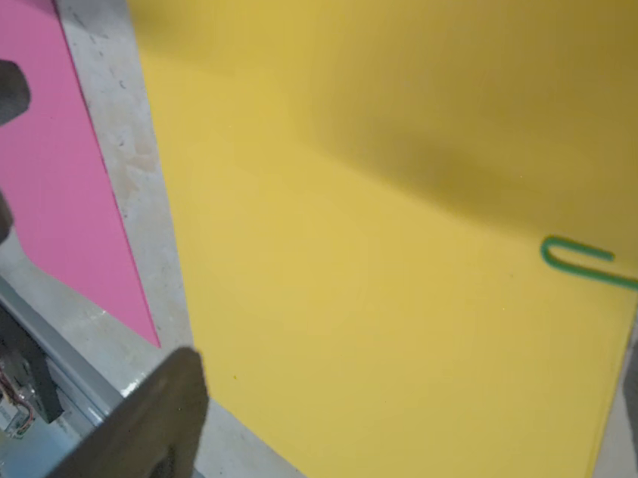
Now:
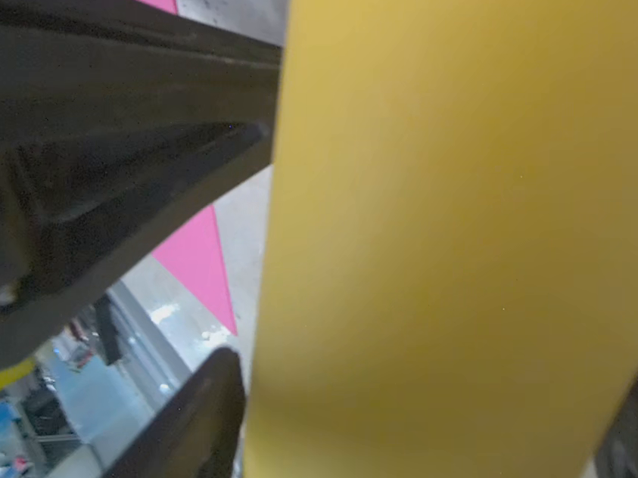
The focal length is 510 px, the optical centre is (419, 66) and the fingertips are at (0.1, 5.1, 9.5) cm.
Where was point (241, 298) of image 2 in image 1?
[159, 307]
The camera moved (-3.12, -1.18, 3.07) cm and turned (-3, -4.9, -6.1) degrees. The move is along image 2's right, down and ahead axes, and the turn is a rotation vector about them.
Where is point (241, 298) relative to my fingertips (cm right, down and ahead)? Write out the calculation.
In image 1: (159, 307)
Lens distortion: small
Corrected for the turn = (159, 307) rotated by (3, 4.9, 6.1) degrees = (196, 242)
Parallax in y = 242 - 298 = -56 px
Pixels from centre = 242 - 66 = 176 px
Depth = (focal length * move down - pixels from centre * move ahead) / parallax = (510 * (-1.18) - 176 * 3.07) / (-56) = (-601.8 - 540.32) / (-56) = -1142.12 / (-56) = 20.4 cm
Right of the camera ≈ -7.1 cm
Down from the camera ≈ 8.6 cm
Offset = (right, down, depth) - fingertips = (-7.1, 8.6, 20.4) - (0.1, 5.1, 9.5) = (-7.2, 3.5, 10.9) cm
Between the fingers? no
